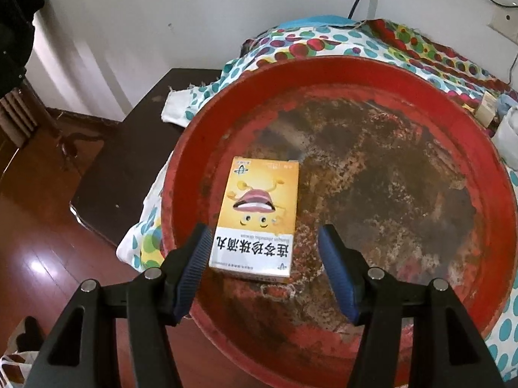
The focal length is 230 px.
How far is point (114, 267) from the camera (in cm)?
78.5
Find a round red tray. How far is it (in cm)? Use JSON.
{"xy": [411, 183], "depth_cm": 18.3}
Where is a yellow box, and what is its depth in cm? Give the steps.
Position in the image: (252, 246)
Opposite edges: (219, 213), (294, 222)
Size in the image = sqrt((294 - 219)**2 + (222 - 213)**2) = 76 px
Actual size ~ 4.9 cm
Depth = focal length * actual size / size in the image = 230 * 4.9 / 76 = 14.8 cm
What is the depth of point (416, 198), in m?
0.174
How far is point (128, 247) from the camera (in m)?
0.300
